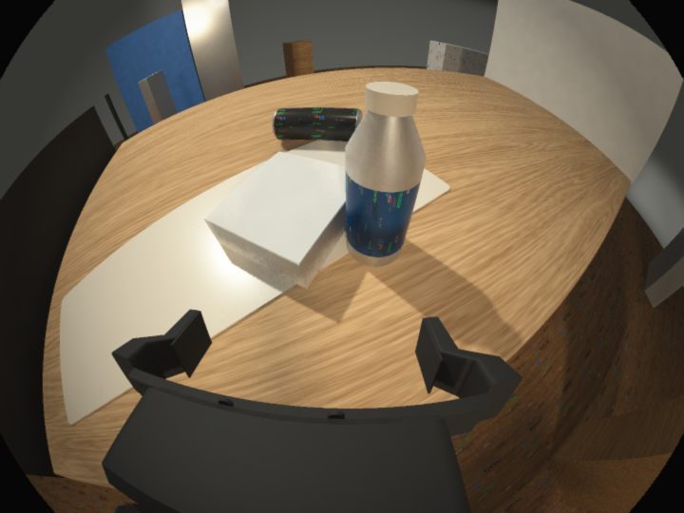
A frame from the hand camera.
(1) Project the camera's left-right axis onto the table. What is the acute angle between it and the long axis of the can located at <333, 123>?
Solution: 10 deg.
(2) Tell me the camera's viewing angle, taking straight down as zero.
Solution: 35 deg.
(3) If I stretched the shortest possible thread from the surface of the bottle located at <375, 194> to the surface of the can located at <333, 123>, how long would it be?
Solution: 152 mm.
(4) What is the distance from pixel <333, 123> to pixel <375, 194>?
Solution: 220 mm.
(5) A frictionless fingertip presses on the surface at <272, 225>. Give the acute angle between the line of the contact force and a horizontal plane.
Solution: 90 deg.
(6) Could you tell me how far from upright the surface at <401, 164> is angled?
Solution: 26 deg.
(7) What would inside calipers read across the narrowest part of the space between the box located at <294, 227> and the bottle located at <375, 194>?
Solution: 4 mm.
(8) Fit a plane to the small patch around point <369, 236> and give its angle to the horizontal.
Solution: 90 deg.
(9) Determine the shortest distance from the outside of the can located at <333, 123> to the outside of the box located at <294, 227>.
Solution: 81 mm.
